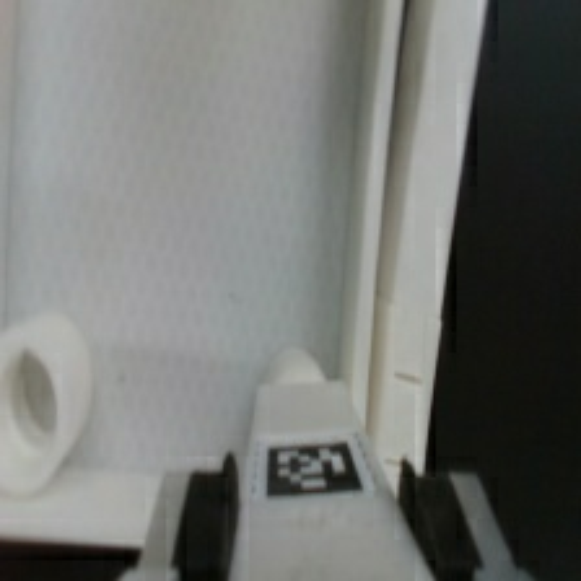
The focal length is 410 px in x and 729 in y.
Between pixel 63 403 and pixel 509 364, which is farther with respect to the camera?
pixel 509 364

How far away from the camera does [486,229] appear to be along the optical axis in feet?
0.62

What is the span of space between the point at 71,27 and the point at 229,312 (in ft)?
0.29

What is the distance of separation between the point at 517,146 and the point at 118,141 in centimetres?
17.7

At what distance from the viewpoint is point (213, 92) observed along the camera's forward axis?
0.17 metres

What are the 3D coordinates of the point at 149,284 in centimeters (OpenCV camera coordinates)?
(-6.2, 0.0, 17.4)

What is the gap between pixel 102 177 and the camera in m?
0.17

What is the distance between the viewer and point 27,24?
0.530ft

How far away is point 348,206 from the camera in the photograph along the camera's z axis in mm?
182

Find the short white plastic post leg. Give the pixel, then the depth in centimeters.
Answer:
[296,367], 17.7 centimeters

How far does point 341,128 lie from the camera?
179 millimetres

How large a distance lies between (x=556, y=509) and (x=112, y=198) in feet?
0.73

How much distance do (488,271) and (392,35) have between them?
82 millimetres

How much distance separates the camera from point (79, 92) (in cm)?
16.6

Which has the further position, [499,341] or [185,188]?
[499,341]

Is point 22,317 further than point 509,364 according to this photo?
No

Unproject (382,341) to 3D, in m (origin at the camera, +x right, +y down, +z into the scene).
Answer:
(0.034, 0.012, 0.159)

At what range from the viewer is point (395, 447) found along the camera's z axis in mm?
161
